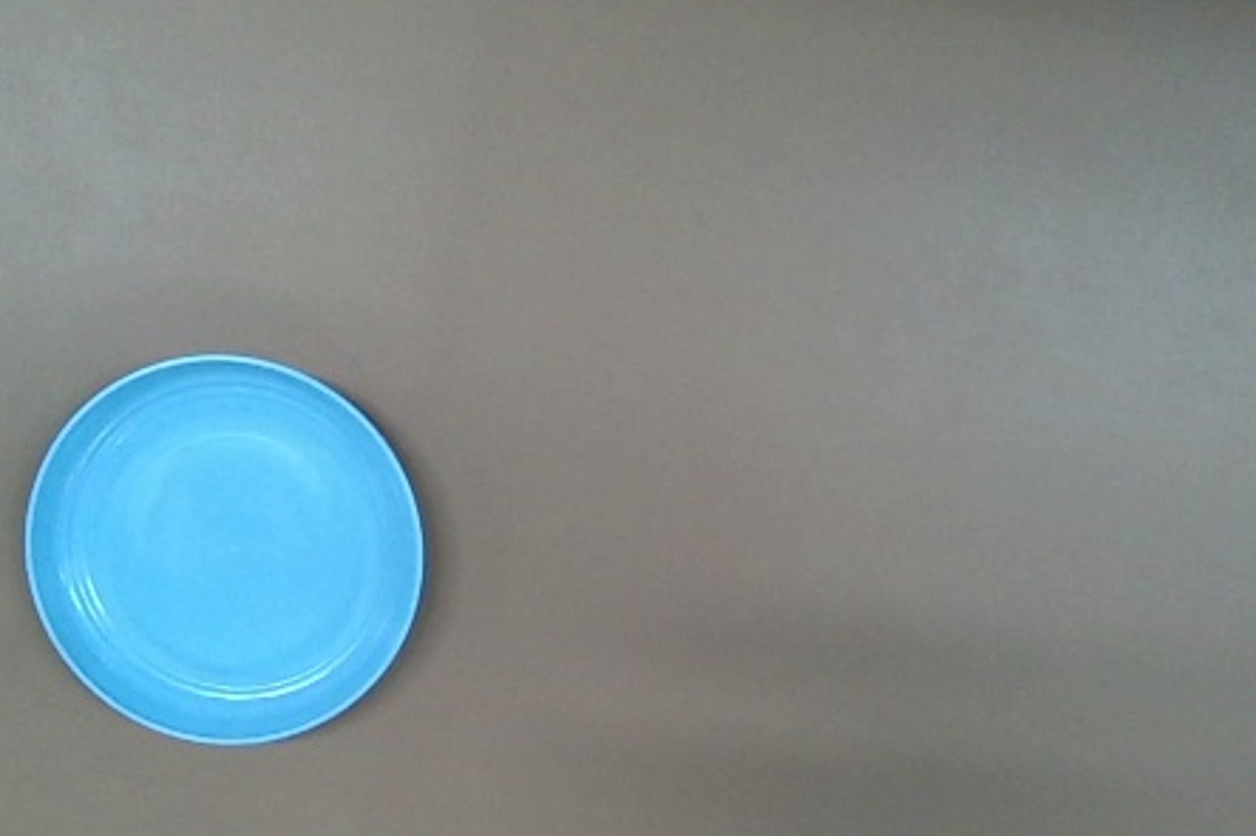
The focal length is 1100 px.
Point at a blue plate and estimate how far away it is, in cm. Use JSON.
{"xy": [222, 534], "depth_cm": 56.3}
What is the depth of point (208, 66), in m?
0.54
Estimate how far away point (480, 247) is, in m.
0.55
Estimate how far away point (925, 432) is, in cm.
56.7
